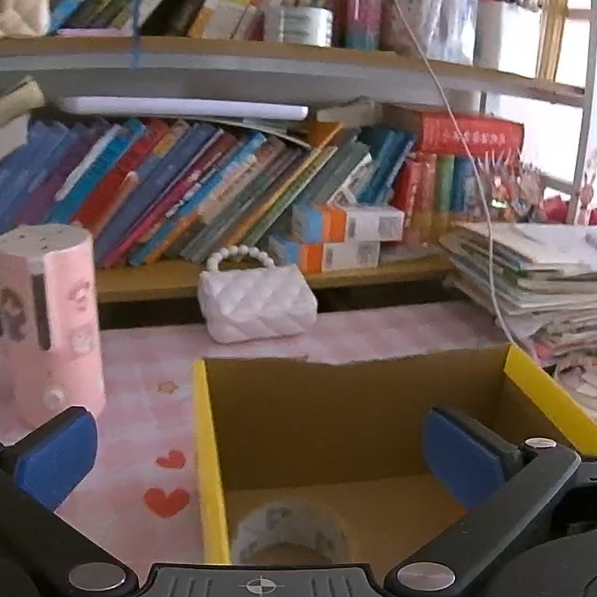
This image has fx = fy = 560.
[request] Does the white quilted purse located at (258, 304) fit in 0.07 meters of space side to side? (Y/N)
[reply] N.
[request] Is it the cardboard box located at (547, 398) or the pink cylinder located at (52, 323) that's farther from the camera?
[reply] The pink cylinder, I'd say.
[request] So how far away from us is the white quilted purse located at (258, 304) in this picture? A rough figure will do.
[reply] Maybe 0.62 meters.
